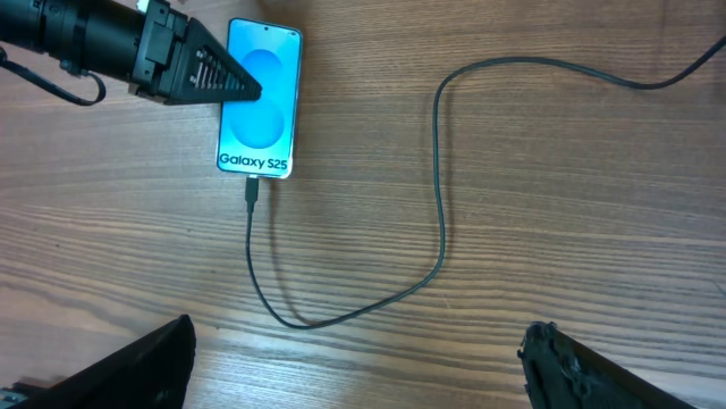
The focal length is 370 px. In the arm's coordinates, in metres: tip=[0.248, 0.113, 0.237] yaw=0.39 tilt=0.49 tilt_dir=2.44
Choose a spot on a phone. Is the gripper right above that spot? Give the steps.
Phone: pixel (263, 44)
Where the gripper would land: (426, 243)
Gap right in the image ≈ -0.151 m
Gap up in the image ≈ 0.188 m
Image right, in the arm's axes = (cos(yaw), sin(yaw)) = (cos(0.39), sin(0.39)) = (0.925, 0.380)
Image up, in the arm's axes = (-sin(yaw), cos(yaw)) = (-0.380, 0.925)
Move = gap right * image right + gap up * image up = -0.151 * (0.925, 0.380) + 0.188 * (-0.380, 0.925) = (-0.211, 0.117) m
New position = tip + move = (0.248, 0.113) + (-0.211, 0.117) = (0.037, 0.230) m
Length of the move = sqrt((-0.211)^2 + 0.117^2) = 0.241 m
Lined up (within 0.02 m)? 0.241 >= 0.02, so no
